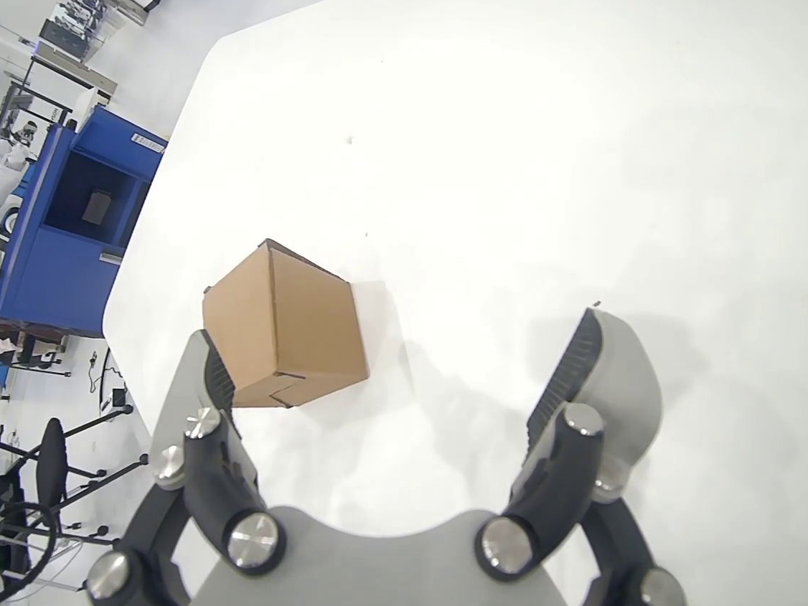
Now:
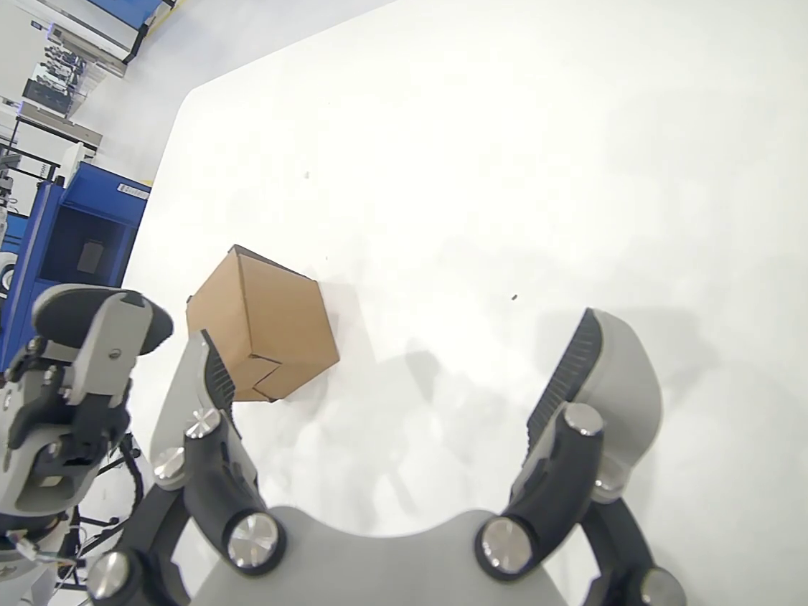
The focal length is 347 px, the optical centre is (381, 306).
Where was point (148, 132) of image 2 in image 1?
[165, 85]
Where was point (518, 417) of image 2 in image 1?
hidden
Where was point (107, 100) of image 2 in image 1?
[125, 47]
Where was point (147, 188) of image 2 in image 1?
[163, 142]
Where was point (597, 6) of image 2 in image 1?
out of view
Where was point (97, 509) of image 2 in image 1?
[85, 460]
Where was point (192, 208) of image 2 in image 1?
[213, 165]
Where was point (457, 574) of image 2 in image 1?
on the gripper
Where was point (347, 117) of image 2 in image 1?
[404, 78]
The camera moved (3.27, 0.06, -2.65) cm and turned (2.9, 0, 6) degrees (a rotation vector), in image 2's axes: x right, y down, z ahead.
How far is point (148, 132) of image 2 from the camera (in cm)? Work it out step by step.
Match in image 1: (165, 85)
Lens distortion: too large to triangulate
Estimated depth ≈ 333.4 cm
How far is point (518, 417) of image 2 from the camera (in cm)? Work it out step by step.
Match in image 1: hidden, so can't triangulate
Estimated depth ≈ 19.0 cm
